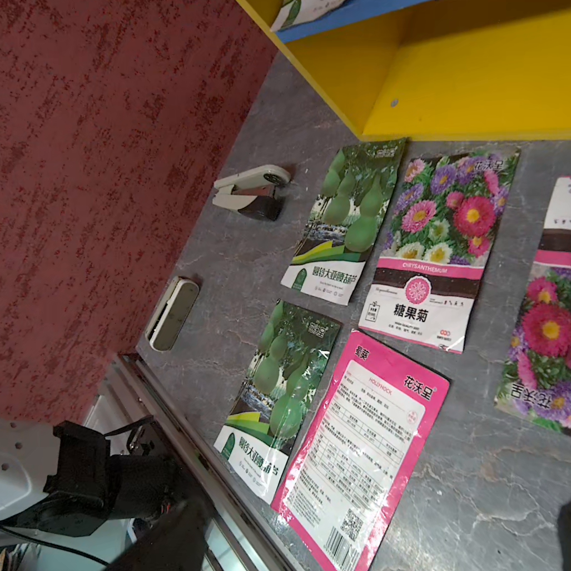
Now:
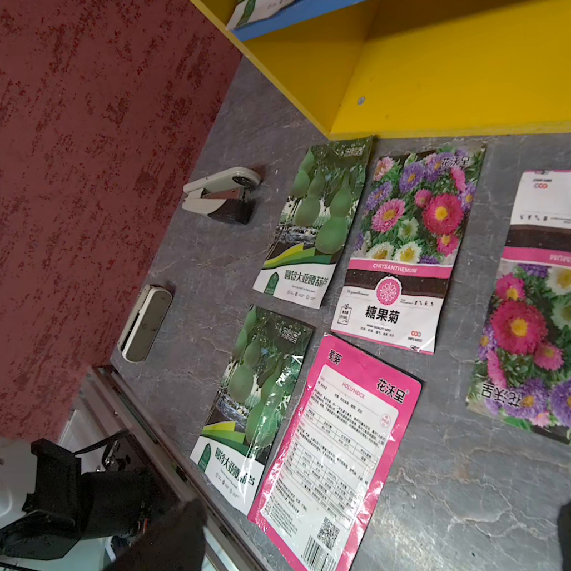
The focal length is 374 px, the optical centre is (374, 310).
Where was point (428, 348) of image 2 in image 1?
[457, 348]
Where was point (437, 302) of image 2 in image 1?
[467, 302]
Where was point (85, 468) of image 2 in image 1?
[113, 450]
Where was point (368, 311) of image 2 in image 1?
[396, 309]
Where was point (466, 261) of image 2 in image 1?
[498, 263]
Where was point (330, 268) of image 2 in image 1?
[359, 266]
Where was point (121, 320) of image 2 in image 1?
[147, 310]
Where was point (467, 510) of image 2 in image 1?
[494, 508]
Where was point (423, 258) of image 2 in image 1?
[454, 259]
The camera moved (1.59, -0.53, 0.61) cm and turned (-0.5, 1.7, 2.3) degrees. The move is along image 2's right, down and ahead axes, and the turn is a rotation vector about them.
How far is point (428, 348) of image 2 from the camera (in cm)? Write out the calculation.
Same point in image 1: (457, 348)
Lens distortion: small
Corrected for the turn = (457, 348) rotated by (0.5, -1.7, -2.3) degrees = (447, 341)
Disparity in x = 447 − 428 = 19 px
Pixels from centre = 447 − 374 = 73 px
Depth = (focal length × move right − pixels from centre × move ahead) ÷ disparity = (374 × 1.59 − 73 × 0.61) ÷ 19 = (594.66 − 44.53) ÷ 19 = 550.13 ÷ 19 = 29.0 cm
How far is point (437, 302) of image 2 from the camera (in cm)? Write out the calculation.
Same point in image 1: (467, 302)
Lens distortion: small
Corrected for the turn = (467, 302) rotated by (0.5, -1.7, -2.3) degrees = (455, 295)
Disparity in x = 455 − 437 = 18 px
Pixels from centre = 455 − 374 = 81 px
Depth = (focal length × move right − pixels from centre × move ahead) ÷ disparity = (374 × 1.59 − 81 × 0.61) ÷ 18 = (594.66 − 49.41) ÷ 18 = 545.25 ÷ 18 = 30.3 cm
